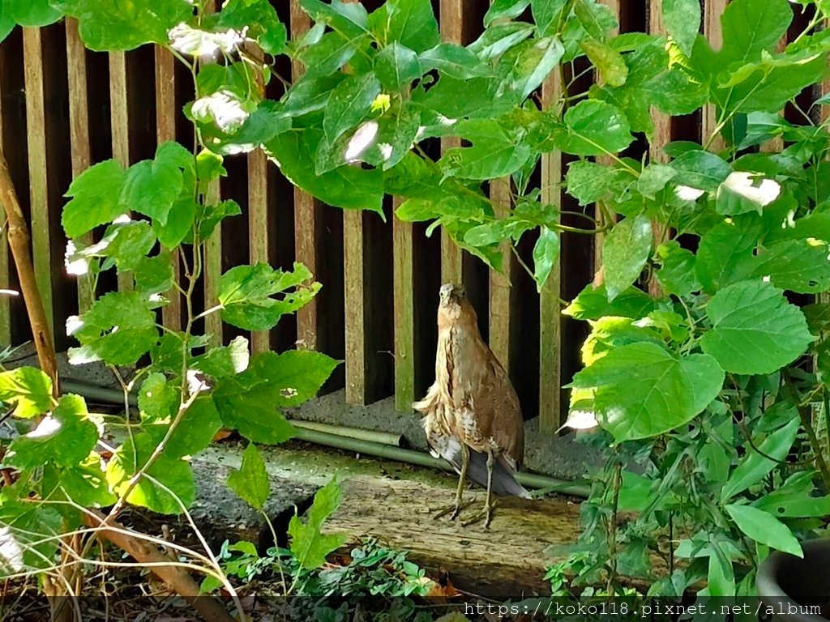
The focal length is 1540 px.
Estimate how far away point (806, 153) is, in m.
1.831
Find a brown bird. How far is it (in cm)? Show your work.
Location: (472, 406)
Endpoints: (447, 283), (489, 524)
Size in the image = sqrt((489 - 447)**2 + (524 - 283)**2) = 245 px
Real size ~ 42.7 cm
Distance from the camera = focal length * real size / size in the image = 1540 * 42.7 / 245 = 268.4 cm
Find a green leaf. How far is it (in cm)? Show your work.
Location: (648, 389)
Endpoints: (574, 386), (721, 383)
Size in the image = sqrt((721 - 574)**2 + (386 - 383)**2) = 147 px
Real size ~ 14.5 cm
Distance from the camera = focal length * real size / size in the image = 1540 * 14.5 / 147 = 151.9 cm
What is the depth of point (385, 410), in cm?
302.8
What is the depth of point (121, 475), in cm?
177.9
